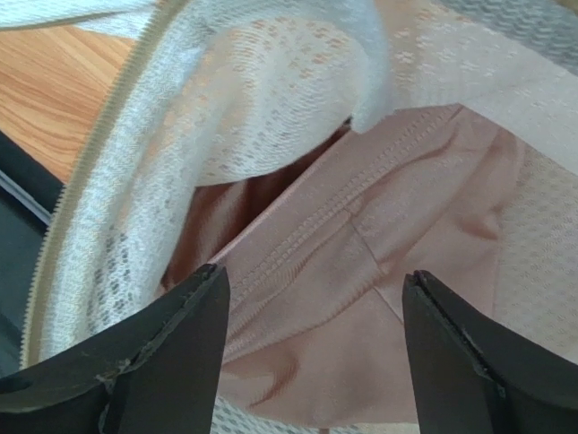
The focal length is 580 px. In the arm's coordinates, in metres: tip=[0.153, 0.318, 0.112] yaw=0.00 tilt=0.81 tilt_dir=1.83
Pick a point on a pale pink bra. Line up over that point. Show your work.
Pale pink bra: pixel (381, 241)
Spot straight below the gripper: (359, 248)
Offset right in the picture ≈ 0.007 m
Offset up in the picture ≈ 0.001 m
Picture right, in the arm's axes = (cos(yaw), sin(yaw)) = (cos(0.00), sin(0.00)) = (1.000, 0.000)
Picture up, in the arm's axes = (-sin(yaw), cos(yaw)) = (0.000, 1.000)
Move = offset right × picture right + offset up × picture up = 0.007 × (1.000, 0.000) + 0.001 × (0.000, 1.000) = (0.007, 0.001) m
Goal = tip + move = (0.153, 0.318) + (0.007, 0.001) = (0.160, 0.319) m
Length of the move = √(0.007² + 0.001²) = 0.007 m
Lined up to begin with (within 0.02 m)? 0.007 < 0.02, so yes
